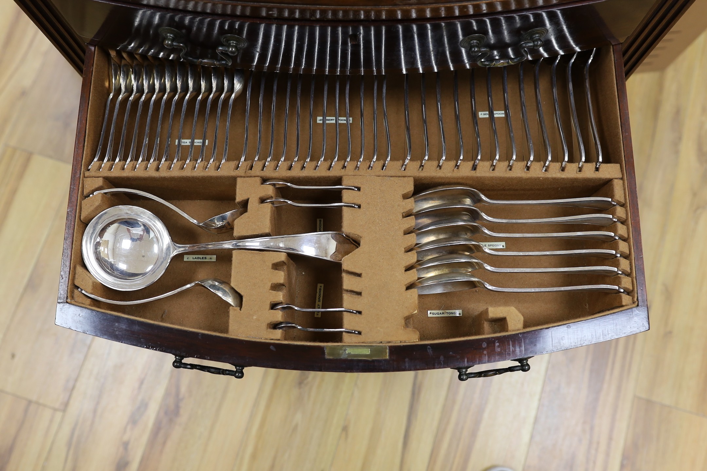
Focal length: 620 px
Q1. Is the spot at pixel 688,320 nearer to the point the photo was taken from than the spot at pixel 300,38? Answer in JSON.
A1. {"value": false}

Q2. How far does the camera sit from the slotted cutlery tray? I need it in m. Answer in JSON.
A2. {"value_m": 0.589}

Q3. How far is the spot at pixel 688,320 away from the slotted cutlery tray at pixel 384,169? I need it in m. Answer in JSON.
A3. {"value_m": 0.435}

